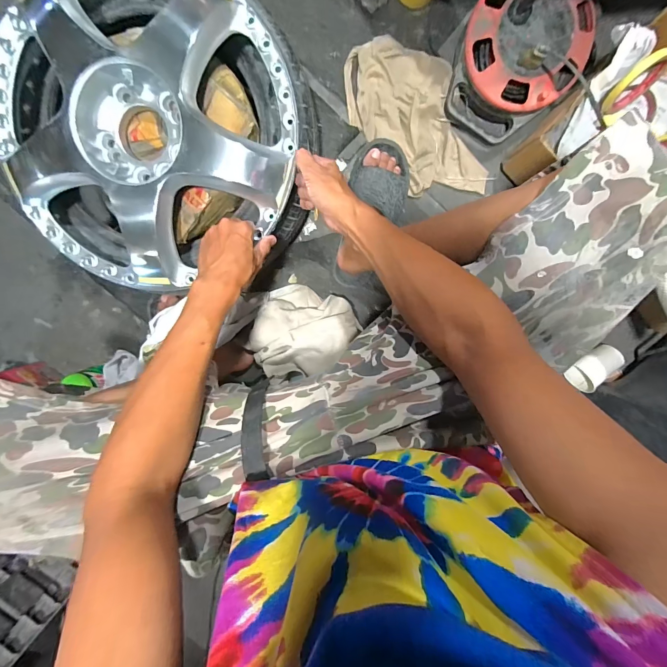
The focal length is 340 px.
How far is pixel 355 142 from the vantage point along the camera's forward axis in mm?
668

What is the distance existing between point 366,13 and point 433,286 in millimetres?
617

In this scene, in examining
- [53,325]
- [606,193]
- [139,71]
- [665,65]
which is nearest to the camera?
[606,193]

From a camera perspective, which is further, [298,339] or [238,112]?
[298,339]

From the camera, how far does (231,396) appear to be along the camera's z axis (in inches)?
16.84

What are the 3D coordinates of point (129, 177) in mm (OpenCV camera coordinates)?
(-300, -229, 497)

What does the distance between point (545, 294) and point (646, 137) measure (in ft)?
0.478

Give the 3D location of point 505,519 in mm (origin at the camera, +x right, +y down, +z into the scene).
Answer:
(108, 117, 212)

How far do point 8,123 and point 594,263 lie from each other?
776 mm

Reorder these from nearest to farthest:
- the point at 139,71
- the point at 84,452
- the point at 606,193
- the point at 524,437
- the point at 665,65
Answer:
the point at 524,437 → the point at 606,193 → the point at 84,452 → the point at 139,71 → the point at 665,65

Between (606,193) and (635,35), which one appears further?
(635,35)

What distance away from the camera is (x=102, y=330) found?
2.577 feet

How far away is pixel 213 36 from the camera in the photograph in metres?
0.433

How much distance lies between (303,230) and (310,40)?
341 millimetres

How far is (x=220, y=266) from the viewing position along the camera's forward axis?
16.44 inches

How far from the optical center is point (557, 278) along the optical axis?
318 millimetres

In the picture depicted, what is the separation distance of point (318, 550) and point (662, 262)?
36.0cm

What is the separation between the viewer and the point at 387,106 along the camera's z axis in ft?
2.077

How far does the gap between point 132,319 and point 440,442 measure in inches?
28.17

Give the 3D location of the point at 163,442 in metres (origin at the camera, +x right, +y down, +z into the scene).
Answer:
(-0.160, 0.103, 0.319)

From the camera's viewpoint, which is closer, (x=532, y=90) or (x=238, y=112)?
(x=238, y=112)

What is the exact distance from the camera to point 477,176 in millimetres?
664

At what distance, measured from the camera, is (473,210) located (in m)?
0.411
